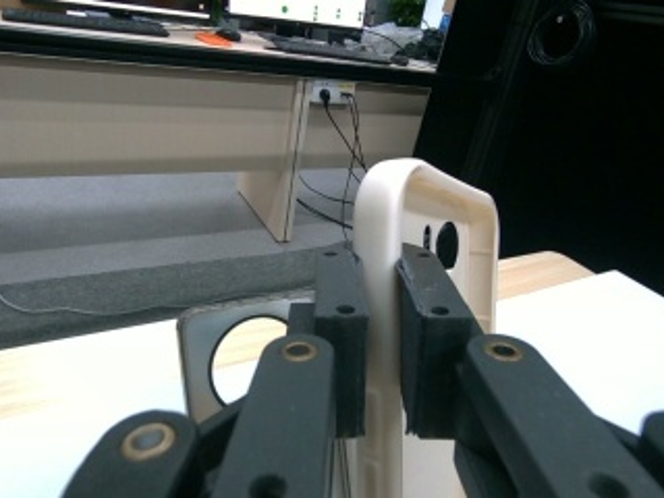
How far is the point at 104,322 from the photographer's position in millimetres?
1366

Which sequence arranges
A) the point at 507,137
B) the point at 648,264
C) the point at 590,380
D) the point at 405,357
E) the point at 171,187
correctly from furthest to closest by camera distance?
the point at 171,187, the point at 507,137, the point at 648,264, the point at 590,380, the point at 405,357

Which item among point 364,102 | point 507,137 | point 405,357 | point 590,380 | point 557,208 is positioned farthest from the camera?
point 364,102

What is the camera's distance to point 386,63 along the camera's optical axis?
1.65 m

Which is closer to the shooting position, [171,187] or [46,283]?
[46,283]

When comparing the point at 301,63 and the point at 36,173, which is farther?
the point at 36,173

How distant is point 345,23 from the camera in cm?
183.5

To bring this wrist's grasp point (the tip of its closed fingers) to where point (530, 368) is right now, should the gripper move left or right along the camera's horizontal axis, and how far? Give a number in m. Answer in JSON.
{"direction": "right", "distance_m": 0.019}

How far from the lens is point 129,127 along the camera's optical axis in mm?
1422

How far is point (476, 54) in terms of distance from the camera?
1.33 m

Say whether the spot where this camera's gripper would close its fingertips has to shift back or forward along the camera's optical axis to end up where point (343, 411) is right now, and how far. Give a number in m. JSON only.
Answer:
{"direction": "back", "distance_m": 0.031}

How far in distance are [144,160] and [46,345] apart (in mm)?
1227

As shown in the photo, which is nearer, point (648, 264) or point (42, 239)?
point (648, 264)

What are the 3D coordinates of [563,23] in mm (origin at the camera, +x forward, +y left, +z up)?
(1176, -612, 596)

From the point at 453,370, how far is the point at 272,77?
61.64 inches

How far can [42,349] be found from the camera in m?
0.39

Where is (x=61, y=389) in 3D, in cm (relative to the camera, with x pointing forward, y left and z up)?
(35.6, 21.4, -11.1)

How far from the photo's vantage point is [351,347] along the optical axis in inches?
3.15

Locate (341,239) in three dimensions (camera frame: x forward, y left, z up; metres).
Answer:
(1.980, -0.042, 0.041)

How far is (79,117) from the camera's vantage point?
135.0 cm

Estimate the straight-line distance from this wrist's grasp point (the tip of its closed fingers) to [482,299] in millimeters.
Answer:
122

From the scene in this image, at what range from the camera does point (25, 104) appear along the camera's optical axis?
1.28 metres

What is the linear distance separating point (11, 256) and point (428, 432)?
6.090ft

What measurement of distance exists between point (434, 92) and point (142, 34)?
0.88m

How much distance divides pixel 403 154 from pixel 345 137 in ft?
0.94

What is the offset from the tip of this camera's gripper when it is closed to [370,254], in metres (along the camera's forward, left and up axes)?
(-0.007, 0.002, 0.006)
